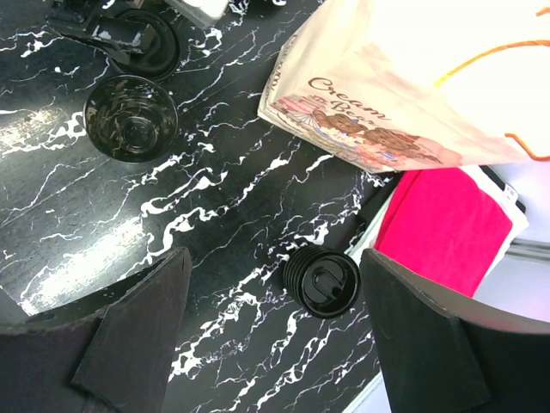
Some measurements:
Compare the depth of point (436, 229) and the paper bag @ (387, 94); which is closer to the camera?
The paper bag @ (387, 94) is closest.
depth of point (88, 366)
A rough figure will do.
Point (88, 366) sits about 3 inches away.
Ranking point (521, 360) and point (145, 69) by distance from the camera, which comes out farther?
That would be point (145, 69).
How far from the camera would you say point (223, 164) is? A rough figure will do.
I'd estimate 18 inches.
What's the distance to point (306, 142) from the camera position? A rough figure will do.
Its depth is about 20 inches.
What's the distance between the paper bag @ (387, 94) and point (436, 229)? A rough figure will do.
About 12 inches.
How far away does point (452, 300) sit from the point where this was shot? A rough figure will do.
3 inches, roughly.
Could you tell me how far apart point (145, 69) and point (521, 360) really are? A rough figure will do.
18 inches
